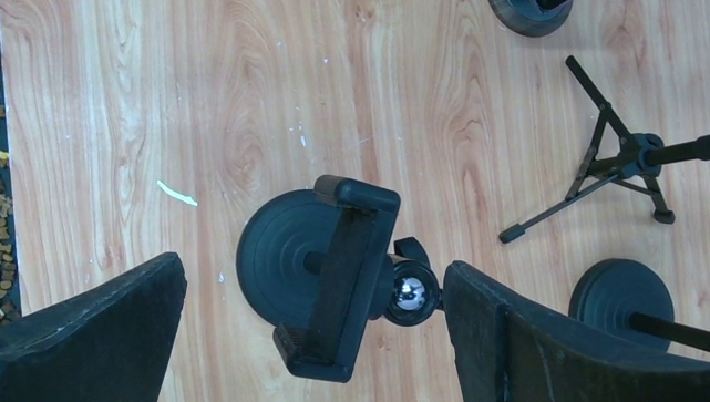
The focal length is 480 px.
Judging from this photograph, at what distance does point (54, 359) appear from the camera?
3.06 inches

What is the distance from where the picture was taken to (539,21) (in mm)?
447

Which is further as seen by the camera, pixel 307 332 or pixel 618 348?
pixel 307 332

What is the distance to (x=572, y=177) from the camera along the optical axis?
0.463 meters

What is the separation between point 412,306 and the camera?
0.190 metres

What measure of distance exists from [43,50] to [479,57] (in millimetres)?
354

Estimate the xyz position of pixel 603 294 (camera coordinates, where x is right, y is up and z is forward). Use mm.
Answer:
(227, -86, 445)

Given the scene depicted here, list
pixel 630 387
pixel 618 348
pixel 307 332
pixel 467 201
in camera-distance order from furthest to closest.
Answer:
pixel 467 201 → pixel 307 332 → pixel 618 348 → pixel 630 387

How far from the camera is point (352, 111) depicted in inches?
15.70

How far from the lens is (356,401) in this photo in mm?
384

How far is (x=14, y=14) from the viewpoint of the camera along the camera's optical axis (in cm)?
32.6

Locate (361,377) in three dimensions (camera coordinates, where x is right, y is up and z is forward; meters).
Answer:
(0.005, -0.144, 0.387)

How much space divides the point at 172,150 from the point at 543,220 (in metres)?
0.332

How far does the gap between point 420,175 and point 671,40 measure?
325 mm

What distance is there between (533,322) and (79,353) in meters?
0.085

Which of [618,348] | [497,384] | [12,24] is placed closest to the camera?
[618,348]

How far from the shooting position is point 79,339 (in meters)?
0.085

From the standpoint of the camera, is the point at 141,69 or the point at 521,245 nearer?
the point at 141,69

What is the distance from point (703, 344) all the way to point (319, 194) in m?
0.366

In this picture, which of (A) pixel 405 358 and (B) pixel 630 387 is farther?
(A) pixel 405 358

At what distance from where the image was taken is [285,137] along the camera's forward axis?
0.380 meters

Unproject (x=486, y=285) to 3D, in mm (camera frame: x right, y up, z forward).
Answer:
(31, -20, 114)

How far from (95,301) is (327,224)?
0.274m
